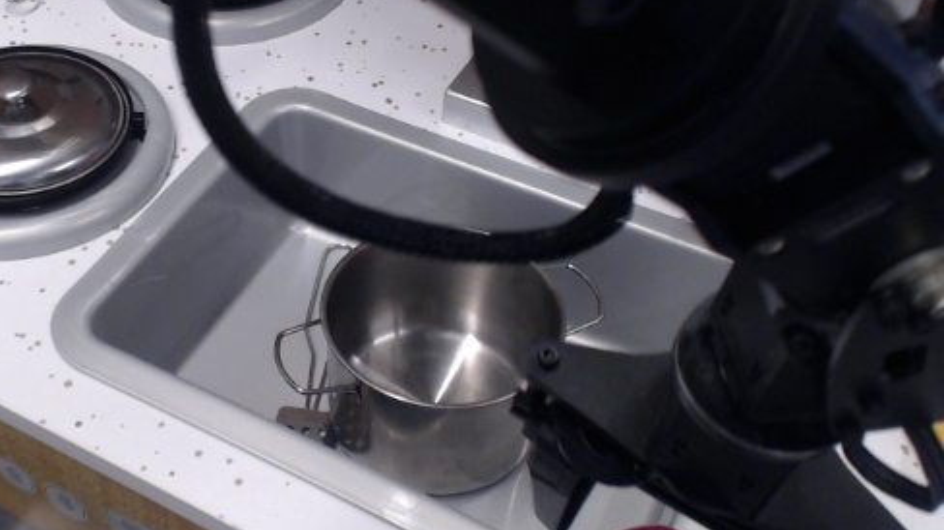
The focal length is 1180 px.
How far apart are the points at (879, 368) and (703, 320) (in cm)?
5.2
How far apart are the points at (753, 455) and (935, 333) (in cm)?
6.8
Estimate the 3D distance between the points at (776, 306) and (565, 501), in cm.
11.5
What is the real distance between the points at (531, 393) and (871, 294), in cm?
13.3
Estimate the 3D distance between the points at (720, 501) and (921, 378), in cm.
7.8
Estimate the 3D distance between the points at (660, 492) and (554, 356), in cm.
4.5
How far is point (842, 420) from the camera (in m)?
0.224
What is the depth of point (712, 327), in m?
0.253
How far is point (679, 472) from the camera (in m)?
0.281
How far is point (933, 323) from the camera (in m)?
0.196
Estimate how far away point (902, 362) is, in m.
0.221
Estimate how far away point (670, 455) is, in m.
0.278
